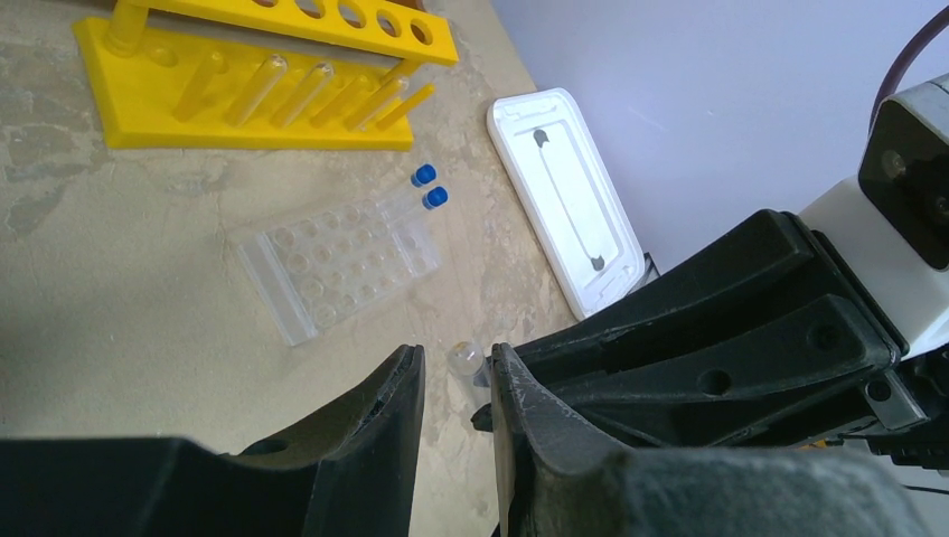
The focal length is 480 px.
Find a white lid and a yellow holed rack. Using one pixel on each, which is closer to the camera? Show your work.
White lid: pixel (538, 131), depth ≈ 63.0 cm
Yellow holed rack: pixel (193, 92), depth ≈ 27.7 cm
Depths: 27.7 < 63.0
Closer to the camera: yellow holed rack
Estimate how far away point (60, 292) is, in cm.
24.8
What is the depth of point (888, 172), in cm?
14.7
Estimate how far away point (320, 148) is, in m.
0.384
